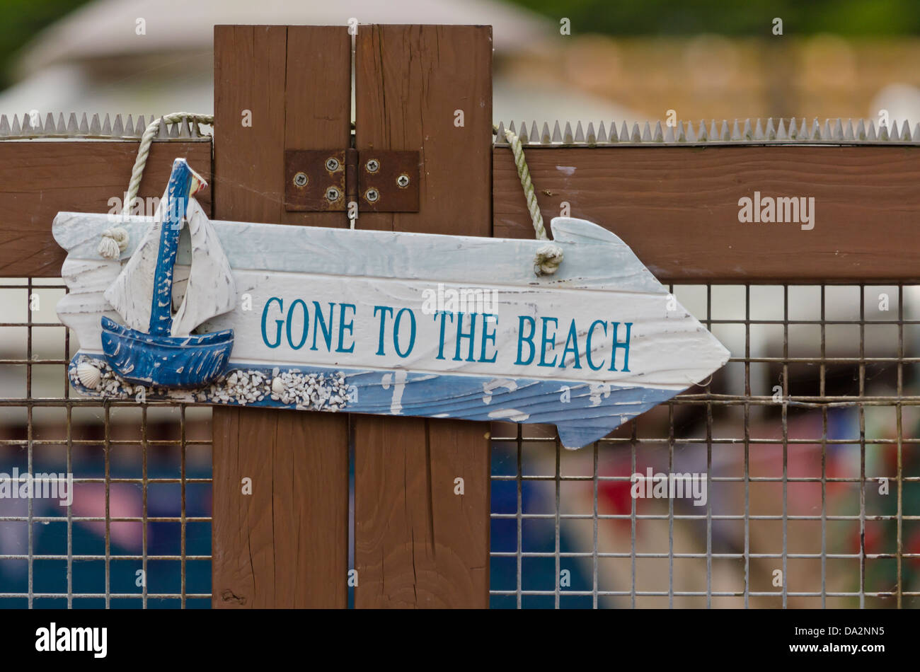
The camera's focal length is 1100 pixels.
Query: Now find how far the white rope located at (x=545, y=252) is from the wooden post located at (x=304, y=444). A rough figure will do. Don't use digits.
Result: Twenty centimetres
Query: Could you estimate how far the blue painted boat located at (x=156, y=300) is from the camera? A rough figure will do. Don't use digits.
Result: Seventy centimetres
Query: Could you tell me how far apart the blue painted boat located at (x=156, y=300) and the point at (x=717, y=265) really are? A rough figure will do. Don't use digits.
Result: Thirty-six centimetres
